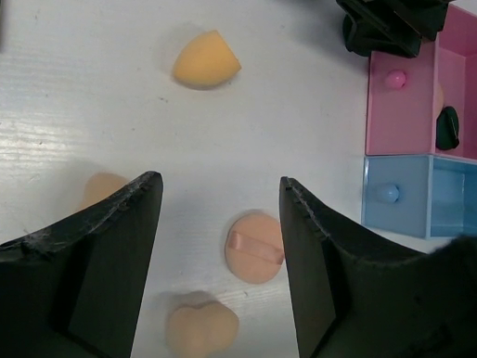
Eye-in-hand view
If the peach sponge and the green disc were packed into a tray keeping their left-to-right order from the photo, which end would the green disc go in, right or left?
right

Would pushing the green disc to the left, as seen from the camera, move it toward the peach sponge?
yes

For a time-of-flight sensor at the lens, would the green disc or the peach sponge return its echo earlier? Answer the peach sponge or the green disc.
the peach sponge

